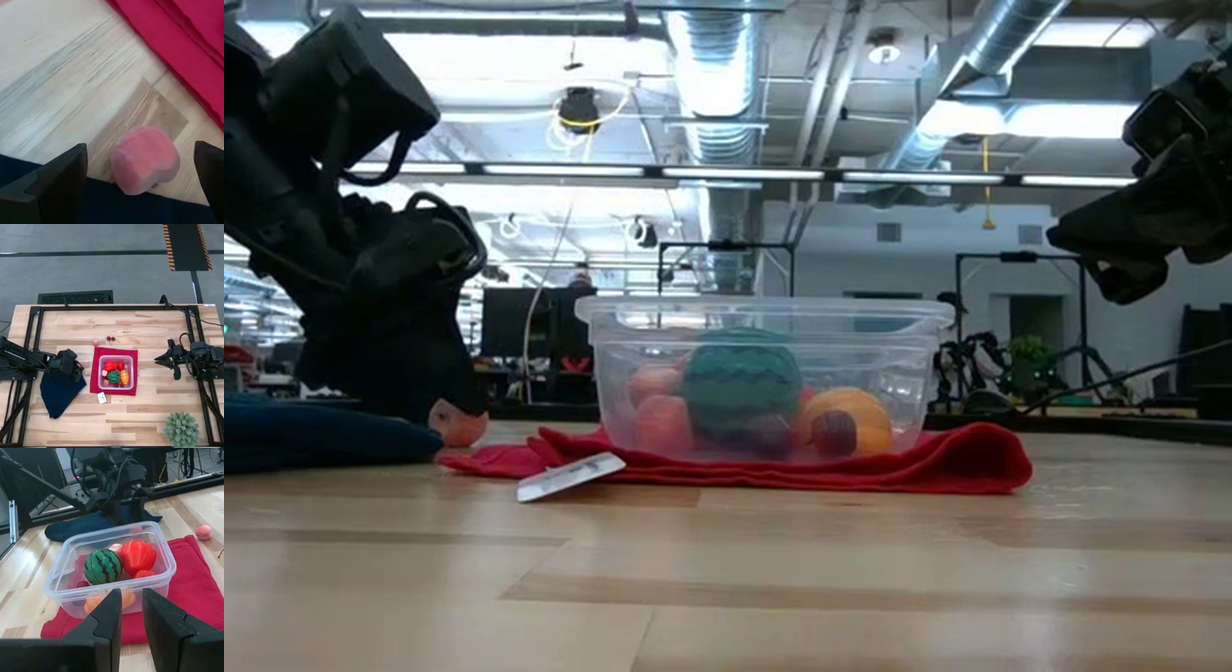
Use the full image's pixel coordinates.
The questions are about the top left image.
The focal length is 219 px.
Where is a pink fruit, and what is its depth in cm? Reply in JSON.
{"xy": [145, 159], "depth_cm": 10.3}
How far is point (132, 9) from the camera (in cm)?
15.1
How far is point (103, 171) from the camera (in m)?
0.115
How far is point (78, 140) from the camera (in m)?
0.117
